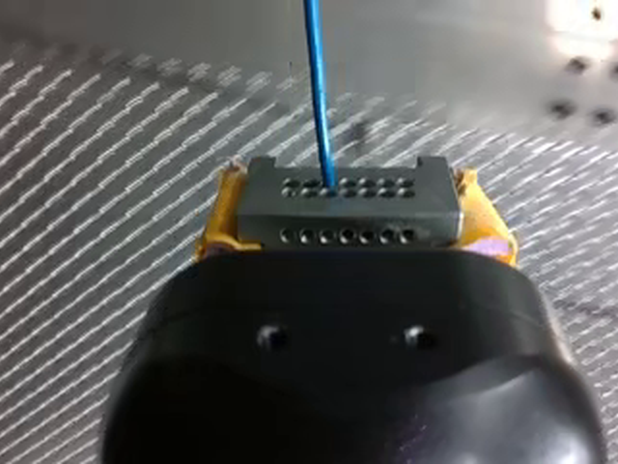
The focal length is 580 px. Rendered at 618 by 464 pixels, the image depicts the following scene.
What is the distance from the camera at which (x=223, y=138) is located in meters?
0.41

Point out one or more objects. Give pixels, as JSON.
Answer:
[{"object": "blue cable", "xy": [315, 87]}, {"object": "grey connector", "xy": [346, 217]}]

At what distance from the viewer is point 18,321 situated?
494 mm

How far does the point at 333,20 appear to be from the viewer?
0.37 metres

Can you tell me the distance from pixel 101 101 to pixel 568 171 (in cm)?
33.1

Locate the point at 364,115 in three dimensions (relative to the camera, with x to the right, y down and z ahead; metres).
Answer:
(0.038, -0.081, 0.398)

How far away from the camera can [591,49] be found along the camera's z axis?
1.212 feet

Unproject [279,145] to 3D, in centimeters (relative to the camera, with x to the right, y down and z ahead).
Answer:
(-2.1, -6.1, 41.2)

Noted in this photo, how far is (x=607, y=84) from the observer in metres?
0.38

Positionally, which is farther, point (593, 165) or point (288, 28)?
point (593, 165)

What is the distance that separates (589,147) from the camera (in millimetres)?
399

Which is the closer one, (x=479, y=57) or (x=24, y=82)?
(x=479, y=57)

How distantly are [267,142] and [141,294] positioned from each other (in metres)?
0.17

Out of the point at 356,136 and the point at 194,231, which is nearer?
the point at 356,136

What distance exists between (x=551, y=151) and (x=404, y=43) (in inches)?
5.08

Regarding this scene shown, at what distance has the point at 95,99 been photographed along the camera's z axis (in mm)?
406

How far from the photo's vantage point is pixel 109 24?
38.3cm

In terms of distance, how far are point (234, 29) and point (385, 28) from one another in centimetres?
9.7
